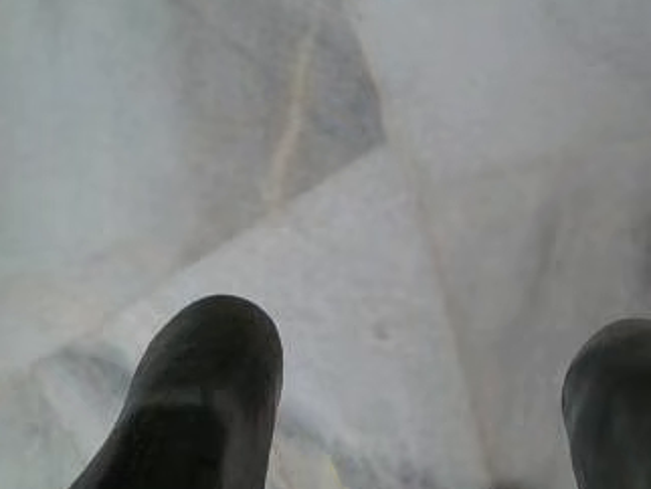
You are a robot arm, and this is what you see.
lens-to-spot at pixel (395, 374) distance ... 64.4 centimetres.
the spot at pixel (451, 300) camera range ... 64.9 centimetres.
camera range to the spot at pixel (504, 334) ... 63.7 centimetres.
